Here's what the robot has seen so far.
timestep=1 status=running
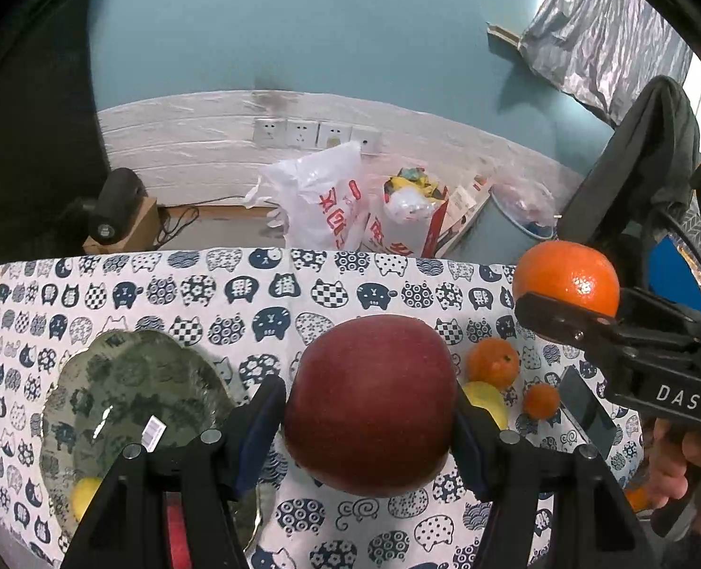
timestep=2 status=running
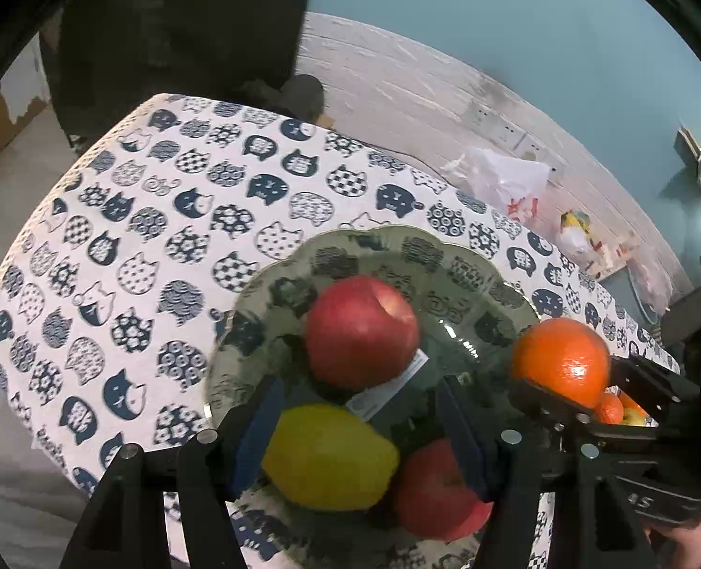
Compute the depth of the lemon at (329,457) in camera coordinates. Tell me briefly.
Somewhere near 12.5 cm.
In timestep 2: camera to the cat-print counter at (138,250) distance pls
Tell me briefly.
About 20.9 cm.
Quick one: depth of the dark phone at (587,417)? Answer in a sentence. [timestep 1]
It's 28.6 cm away.
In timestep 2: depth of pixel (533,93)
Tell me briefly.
About 50.1 cm.
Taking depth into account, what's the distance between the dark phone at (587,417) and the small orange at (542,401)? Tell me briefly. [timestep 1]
About 13.5 cm.
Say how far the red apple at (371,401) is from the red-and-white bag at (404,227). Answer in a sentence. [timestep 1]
I'd say 63.4 cm.
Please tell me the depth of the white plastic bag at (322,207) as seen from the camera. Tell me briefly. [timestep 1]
Roughly 68.7 cm from the viewpoint.
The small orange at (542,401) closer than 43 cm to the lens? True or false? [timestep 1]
true
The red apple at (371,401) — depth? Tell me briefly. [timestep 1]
Looks like 7.8 cm.
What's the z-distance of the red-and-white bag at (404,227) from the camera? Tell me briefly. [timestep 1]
Approximately 67.7 cm.
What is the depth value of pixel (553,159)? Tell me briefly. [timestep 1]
About 75.2 cm.
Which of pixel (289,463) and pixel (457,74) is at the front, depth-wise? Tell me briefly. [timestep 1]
pixel (289,463)
